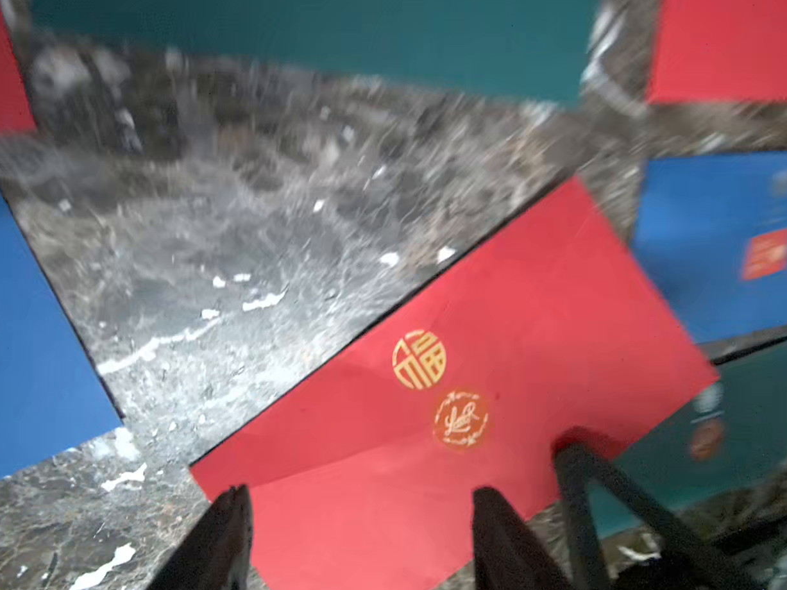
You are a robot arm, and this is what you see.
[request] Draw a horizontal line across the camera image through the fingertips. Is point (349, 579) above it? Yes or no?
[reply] No.
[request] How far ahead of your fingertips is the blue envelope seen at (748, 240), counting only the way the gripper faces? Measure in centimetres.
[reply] 17.9 cm along the approach axis.
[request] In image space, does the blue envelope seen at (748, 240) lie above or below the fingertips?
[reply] The blue envelope seen at (748, 240) appears above the fingertips in the 2D image.
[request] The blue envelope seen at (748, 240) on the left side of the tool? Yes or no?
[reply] No.
